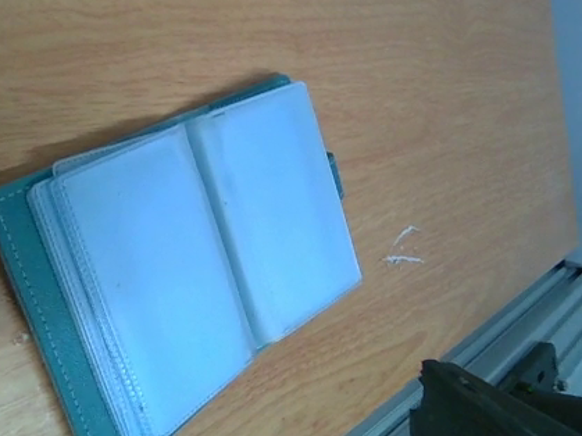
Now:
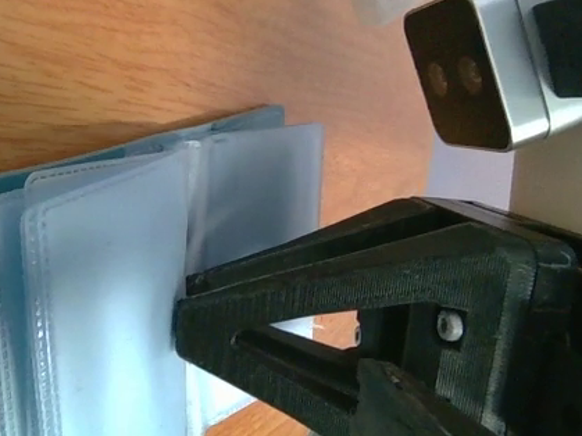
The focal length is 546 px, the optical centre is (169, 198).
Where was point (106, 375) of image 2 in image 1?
[140, 276]
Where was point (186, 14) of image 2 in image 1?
[164, 35]
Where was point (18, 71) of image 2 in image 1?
[43, 105]
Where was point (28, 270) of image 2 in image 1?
[64, 211]
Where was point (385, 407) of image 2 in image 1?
on the gripper
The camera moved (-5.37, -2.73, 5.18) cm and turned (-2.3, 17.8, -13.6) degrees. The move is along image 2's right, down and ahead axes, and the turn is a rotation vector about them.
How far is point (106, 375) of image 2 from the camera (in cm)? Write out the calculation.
Match in image 1: (140, 276)
Lens distortion: small
Without the rotation = (140, 276) rotated by (2.3, -17.8, 13.6) degrees = (-53, 228)
Disparity in x = -53 - 106 = -159 px
Pixels from centre = -53 - 169 = -222 px
Depth = (focal length · move right - pixels from centre · move ahead) / disparity = (546 · (-5.37) - (-222) · 5.18) / (-159) = (-2932.02 - (-1149.96)) / (-159) = -1782.06 / (-159) = 11.2 cm
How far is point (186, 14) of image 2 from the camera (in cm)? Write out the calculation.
Match in image 1: (164, 35)
Lens distortion: small
Without the rotation = (164, 35) rotated by (2.3, -17.8, 13.6) degrees = (33, -14)
Disparity in x = 33 - 186 = -153 px
Pixels from centre = 33 - 169 = -136 px
Depth = (focal length · move right - pixels from centre · move ahead) / disparity = (546 · (-5.37) - (-136) · 5.18) / (-153) = (-2932.02 - (-704.48)) / (-153) = -2227.54 / (-153) = 14.6 cm
